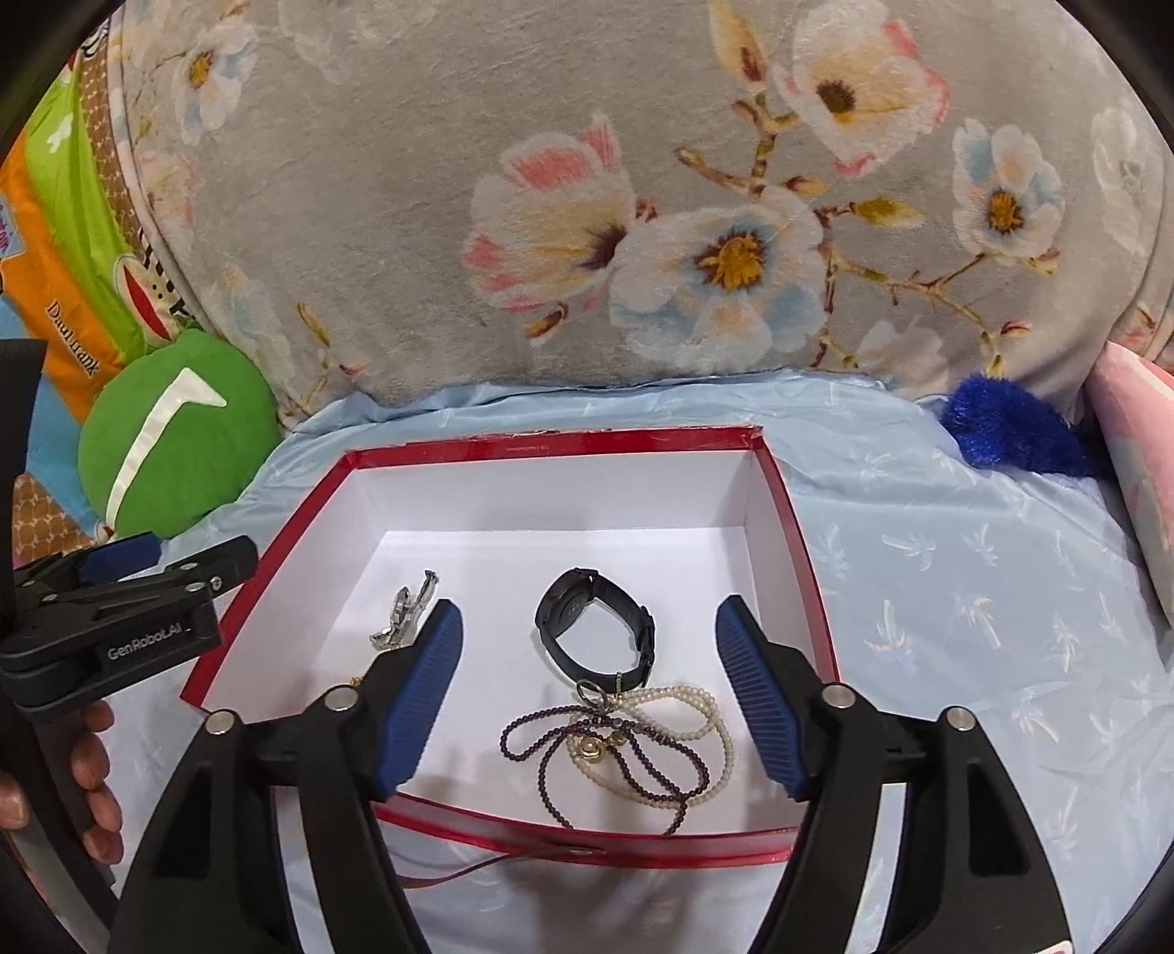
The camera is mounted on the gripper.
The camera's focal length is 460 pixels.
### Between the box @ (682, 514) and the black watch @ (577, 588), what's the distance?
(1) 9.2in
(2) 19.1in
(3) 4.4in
3

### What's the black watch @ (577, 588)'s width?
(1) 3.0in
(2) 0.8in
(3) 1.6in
1

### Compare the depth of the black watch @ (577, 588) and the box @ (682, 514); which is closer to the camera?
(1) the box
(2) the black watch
2

